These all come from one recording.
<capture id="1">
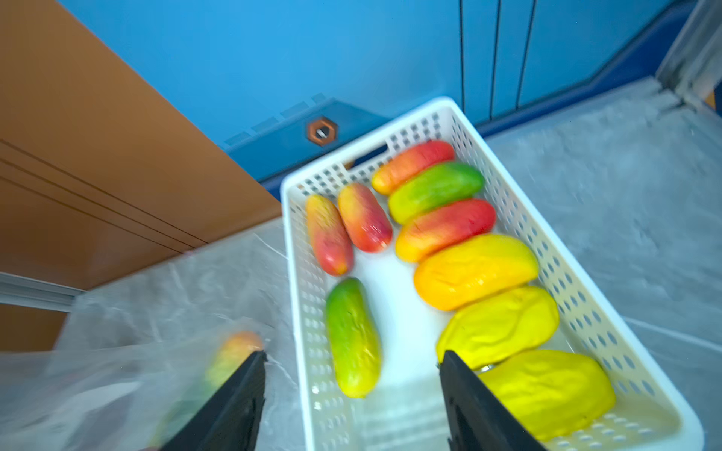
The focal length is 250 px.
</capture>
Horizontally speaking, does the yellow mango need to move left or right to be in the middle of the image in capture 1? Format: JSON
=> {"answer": "left"}
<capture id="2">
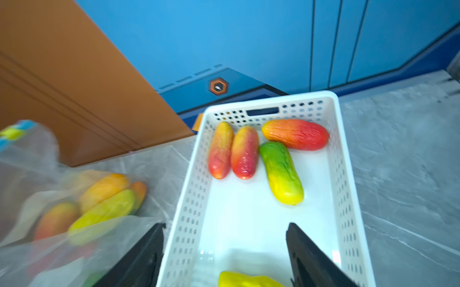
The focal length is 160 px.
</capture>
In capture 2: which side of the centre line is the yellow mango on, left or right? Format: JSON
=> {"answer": "left"}
